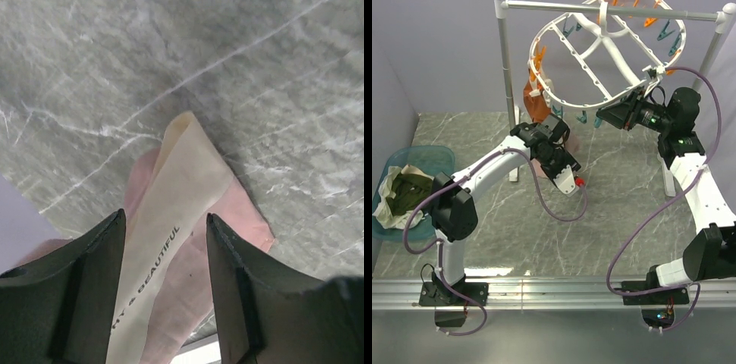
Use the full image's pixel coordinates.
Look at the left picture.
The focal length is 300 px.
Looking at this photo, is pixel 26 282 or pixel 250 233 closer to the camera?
pixel 26 282

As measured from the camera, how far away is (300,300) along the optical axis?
0.144 feet

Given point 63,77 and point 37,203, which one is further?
point 37,203

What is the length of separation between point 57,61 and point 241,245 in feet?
1.106

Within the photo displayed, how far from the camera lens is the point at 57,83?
1.186ft

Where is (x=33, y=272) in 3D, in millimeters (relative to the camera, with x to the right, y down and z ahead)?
(-38, 23, 74)

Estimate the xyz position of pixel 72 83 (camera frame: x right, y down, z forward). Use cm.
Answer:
(-13.0, -11.6, 34.9)

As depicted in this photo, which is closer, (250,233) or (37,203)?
(250,233)

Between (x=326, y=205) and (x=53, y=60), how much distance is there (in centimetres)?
33.6

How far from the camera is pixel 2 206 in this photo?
0.519 metres

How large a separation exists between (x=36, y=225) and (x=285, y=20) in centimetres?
50.2

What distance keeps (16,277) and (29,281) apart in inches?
0.40

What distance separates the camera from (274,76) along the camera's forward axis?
0.240m

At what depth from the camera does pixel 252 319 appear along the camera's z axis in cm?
6.3

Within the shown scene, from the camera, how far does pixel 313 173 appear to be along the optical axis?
0.860 ft

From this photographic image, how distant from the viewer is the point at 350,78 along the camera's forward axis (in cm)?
21.6

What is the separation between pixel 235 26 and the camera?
0.236m

